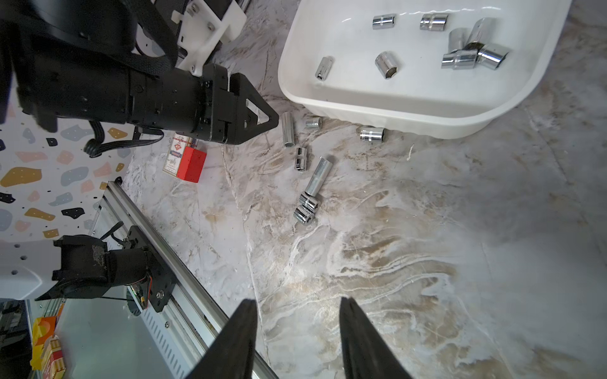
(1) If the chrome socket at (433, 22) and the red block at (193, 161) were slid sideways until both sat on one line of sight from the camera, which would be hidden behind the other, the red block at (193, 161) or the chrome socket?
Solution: The red block
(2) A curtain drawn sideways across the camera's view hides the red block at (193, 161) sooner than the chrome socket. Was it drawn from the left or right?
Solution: Left
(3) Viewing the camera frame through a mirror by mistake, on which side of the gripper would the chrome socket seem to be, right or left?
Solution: Left
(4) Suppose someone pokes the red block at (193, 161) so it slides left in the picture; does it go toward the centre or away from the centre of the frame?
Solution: Away from the centre
